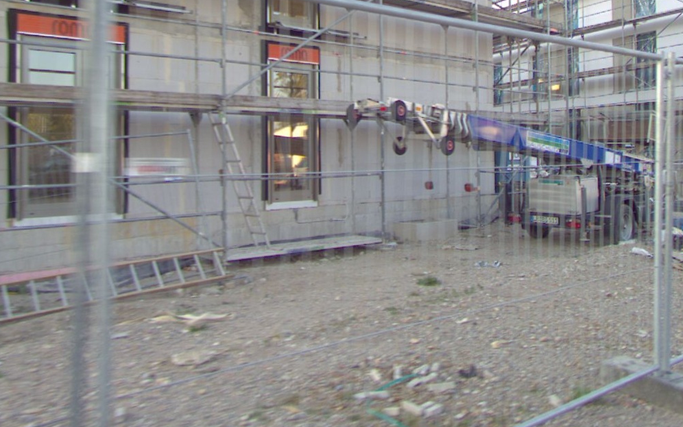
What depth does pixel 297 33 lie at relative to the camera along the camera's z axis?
991 cm

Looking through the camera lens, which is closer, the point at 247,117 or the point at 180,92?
the point at 180,92

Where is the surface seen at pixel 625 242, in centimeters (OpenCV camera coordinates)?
(412, 38, 1017)

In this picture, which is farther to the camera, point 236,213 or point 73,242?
point 236,213

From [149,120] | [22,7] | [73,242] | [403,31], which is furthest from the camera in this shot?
[403,31]

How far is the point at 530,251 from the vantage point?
10.8 meters

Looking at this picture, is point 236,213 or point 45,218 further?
point 236,213

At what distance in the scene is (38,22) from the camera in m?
8.48

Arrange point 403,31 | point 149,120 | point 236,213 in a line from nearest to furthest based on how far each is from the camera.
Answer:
point 149,120 → point 236,213 → point 403,31

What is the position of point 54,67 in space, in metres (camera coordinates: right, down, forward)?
(-3.82, -1.86, 8.78)

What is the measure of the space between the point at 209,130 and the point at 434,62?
546 cm

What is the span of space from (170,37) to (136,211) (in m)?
2.51

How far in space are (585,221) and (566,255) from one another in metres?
0.92

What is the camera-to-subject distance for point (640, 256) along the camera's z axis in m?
8.85

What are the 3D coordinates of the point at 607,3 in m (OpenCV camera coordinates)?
(12.24, -9.31, 30.94)

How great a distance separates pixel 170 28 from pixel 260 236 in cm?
338

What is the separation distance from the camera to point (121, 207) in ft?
30.8

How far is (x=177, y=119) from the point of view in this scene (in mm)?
10013

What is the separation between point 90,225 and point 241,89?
312 cm

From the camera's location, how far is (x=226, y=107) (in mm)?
9135

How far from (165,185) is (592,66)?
27.2 meters

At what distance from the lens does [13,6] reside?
8300mm

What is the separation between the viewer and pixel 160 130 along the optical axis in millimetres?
8470
